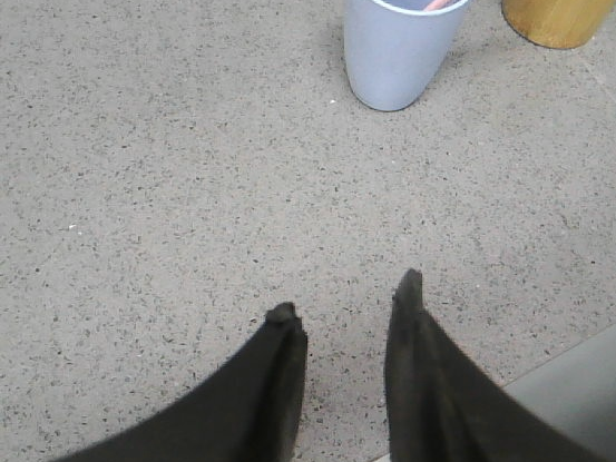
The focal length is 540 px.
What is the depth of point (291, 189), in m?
0.365
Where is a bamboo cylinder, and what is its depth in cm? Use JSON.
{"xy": [558, 12], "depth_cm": 41.6}
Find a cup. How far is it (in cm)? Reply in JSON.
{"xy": [397, 43], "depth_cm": 32.3}
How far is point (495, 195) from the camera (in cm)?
37.9
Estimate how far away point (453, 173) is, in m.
0.384
